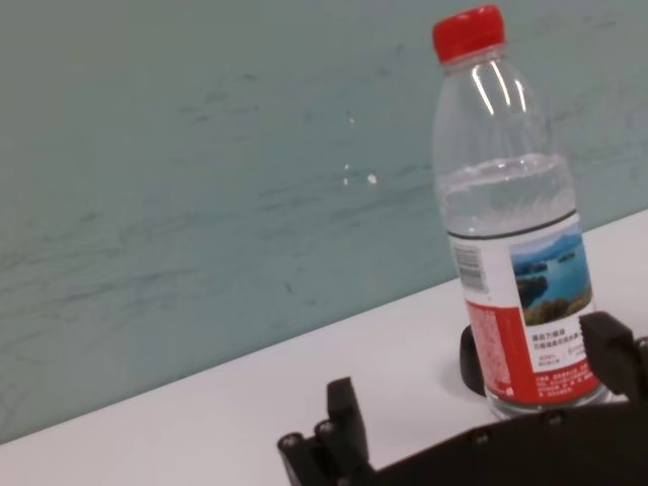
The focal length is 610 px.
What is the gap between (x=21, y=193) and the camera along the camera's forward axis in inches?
19.32

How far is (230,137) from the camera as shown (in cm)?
53.3

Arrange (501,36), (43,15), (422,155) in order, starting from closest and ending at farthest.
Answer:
(501,36) → (43,15) → (422,155)

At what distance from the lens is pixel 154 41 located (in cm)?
50.0

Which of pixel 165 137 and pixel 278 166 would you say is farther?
pixel 278 166

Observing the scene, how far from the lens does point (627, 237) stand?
2.016 feet

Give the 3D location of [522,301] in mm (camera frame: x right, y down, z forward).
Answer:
(90, 22, 288)

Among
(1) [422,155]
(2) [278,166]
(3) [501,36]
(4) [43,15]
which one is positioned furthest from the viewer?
(1) [422,155]

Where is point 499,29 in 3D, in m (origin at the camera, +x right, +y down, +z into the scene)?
(0.078, -0.103, 0.283)

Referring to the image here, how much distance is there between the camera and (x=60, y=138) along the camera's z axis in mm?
492

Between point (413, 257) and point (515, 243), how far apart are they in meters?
0.33

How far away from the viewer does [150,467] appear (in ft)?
1.37

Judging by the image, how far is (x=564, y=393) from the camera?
296 millimetres

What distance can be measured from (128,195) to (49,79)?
0.350 feet

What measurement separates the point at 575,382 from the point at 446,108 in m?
0.15

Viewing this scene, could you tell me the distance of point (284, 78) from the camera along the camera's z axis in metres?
0.54

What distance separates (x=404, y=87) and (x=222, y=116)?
0.570ft

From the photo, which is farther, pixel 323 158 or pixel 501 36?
pixel 323 158

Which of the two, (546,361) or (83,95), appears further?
(83,95)

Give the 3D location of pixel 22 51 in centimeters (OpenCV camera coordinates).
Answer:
(-23.8, -15.7, 47.3)

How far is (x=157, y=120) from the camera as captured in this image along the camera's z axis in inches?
20.16

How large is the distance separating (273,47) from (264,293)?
0.719 ft

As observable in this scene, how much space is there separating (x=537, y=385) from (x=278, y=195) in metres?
0.32
